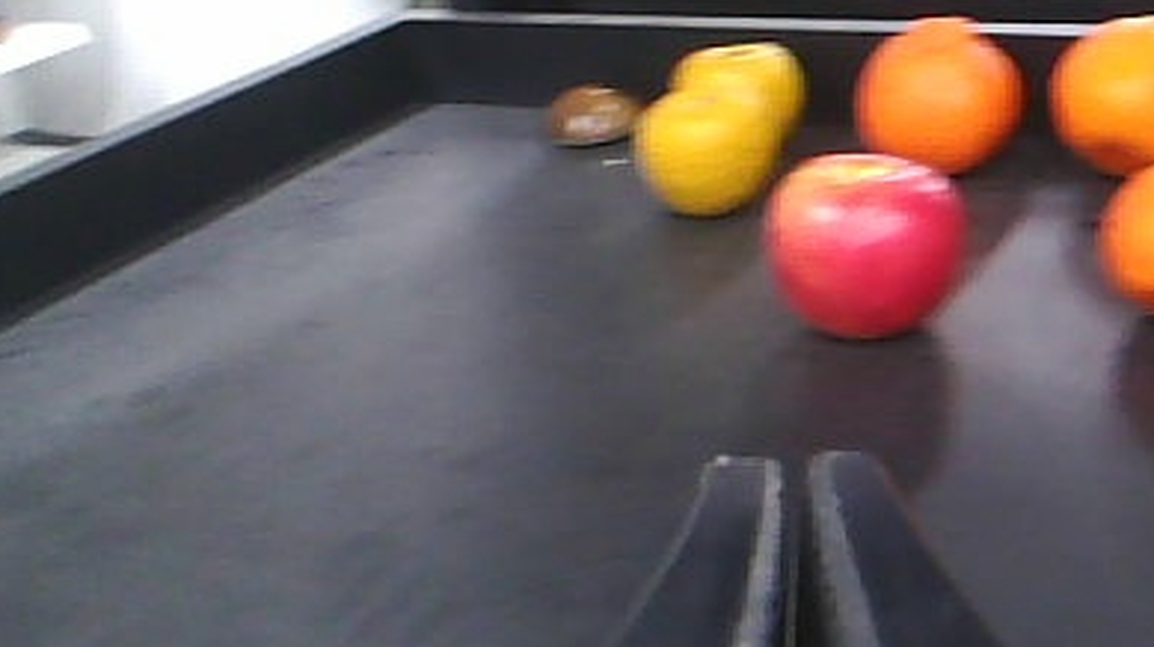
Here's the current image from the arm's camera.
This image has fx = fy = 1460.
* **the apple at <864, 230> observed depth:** 681 mm.
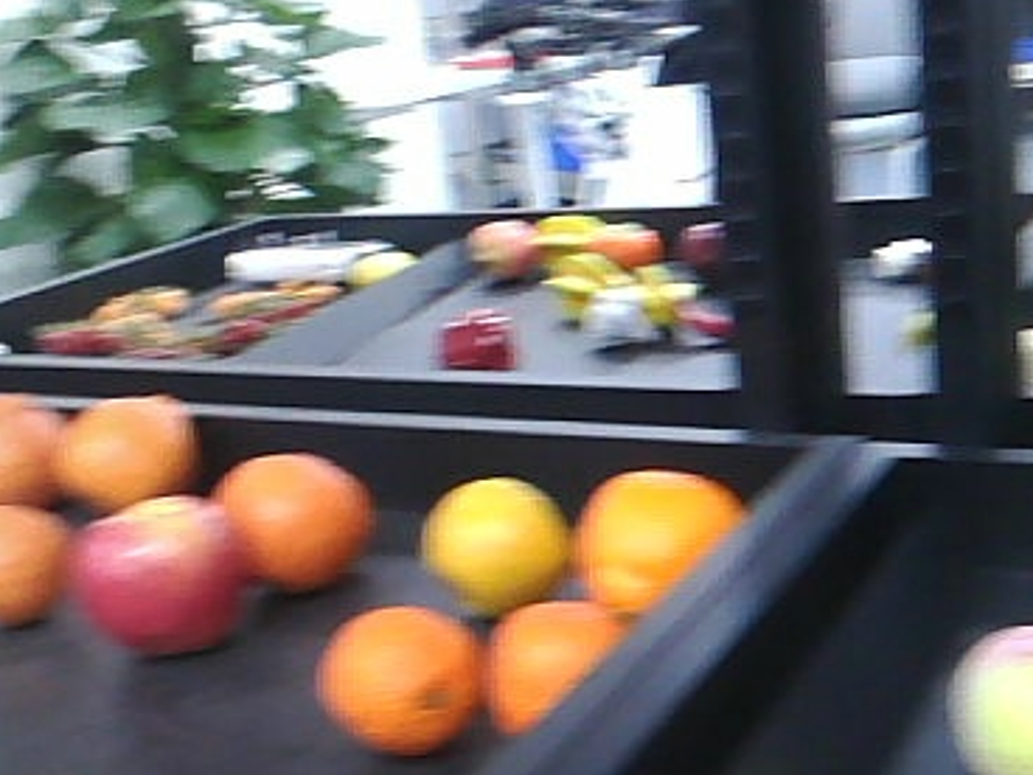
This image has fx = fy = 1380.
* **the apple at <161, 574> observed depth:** 800 mm.
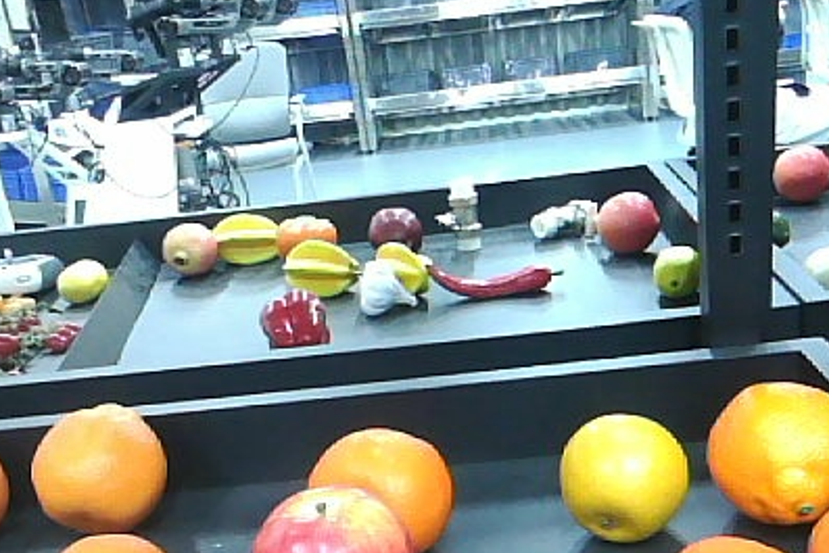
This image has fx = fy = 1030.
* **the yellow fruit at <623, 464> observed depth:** 647 mm.
